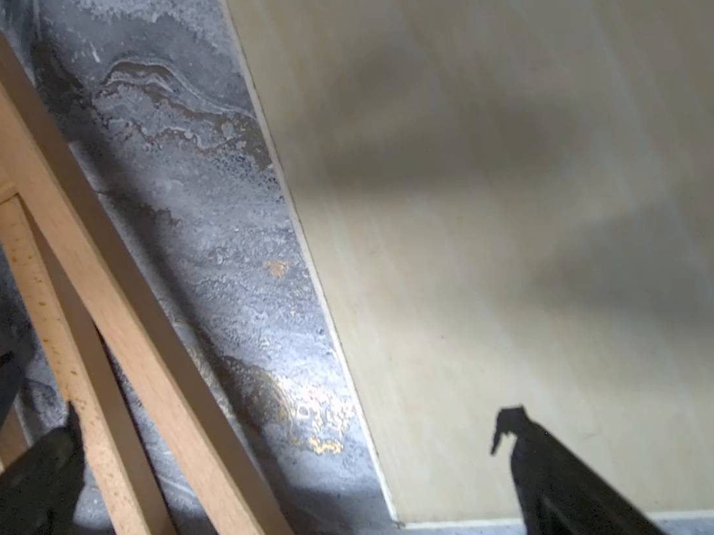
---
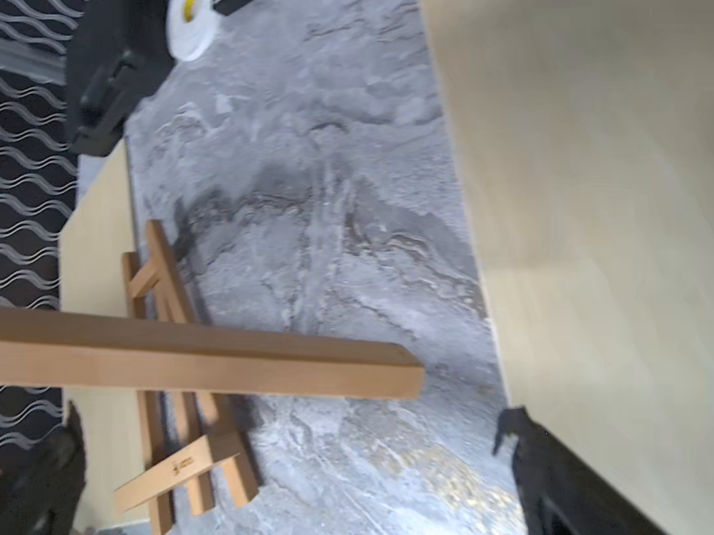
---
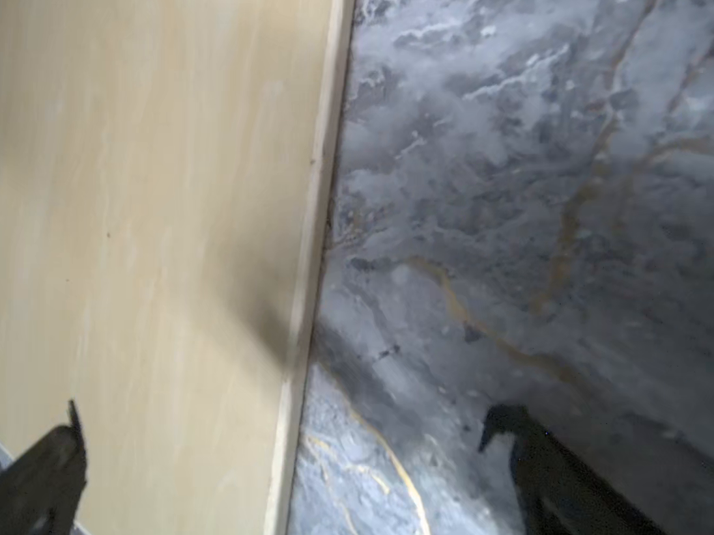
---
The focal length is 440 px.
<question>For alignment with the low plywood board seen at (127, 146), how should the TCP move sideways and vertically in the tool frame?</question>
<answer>6.9 cm left; 2.9 cm up</answer>
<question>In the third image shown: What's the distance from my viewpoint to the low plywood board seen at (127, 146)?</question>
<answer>17.4 cm</answer>
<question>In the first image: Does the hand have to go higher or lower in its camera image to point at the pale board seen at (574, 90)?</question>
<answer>Up</answer>
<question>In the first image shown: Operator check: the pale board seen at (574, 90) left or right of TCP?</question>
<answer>Right</answer>
